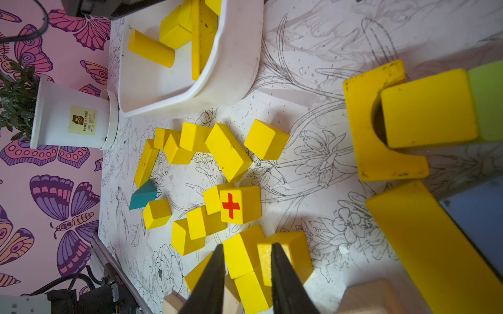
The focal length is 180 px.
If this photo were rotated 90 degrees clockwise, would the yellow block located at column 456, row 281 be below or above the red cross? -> below
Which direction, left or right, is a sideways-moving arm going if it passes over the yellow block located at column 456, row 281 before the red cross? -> left
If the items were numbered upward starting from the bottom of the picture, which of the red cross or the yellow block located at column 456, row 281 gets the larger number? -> the red cross
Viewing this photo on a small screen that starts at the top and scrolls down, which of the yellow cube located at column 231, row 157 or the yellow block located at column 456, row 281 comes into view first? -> the yellow cube
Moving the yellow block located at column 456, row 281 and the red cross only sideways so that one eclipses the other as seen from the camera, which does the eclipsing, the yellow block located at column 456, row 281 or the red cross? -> the yellow block
